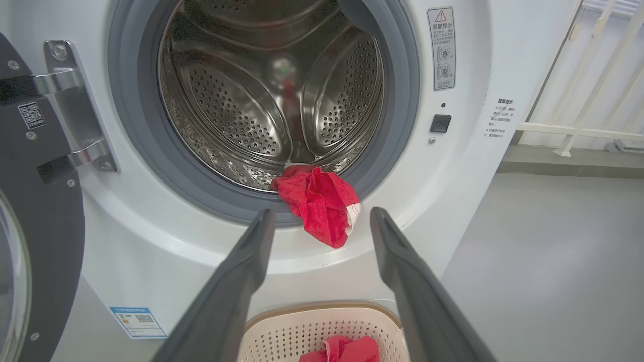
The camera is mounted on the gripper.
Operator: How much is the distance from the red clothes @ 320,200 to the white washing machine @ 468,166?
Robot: 19.2 cm.
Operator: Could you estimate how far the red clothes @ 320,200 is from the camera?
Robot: 32.6 cm.
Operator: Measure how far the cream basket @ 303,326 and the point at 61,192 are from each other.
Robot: 39.0 cm.
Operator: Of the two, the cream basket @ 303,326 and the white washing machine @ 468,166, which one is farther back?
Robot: The cream basket.
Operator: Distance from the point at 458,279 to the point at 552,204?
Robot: 68.5 cm.
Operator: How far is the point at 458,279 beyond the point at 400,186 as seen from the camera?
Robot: 30.9 cm.
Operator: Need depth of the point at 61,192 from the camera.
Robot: 21.9 cm.
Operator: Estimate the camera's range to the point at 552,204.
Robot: 96.5 cm.
